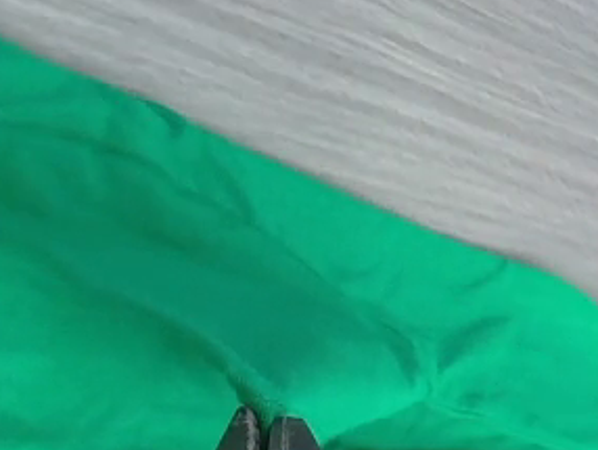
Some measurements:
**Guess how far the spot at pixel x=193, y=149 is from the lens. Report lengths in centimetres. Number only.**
31.9

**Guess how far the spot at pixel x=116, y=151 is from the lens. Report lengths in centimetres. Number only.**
30.3

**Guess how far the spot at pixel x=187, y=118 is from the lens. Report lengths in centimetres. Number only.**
32.3

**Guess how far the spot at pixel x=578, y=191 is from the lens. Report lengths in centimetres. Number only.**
44.6

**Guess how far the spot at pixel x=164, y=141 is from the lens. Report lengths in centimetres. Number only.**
31.2

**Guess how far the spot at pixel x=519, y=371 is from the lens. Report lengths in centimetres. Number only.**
43.2

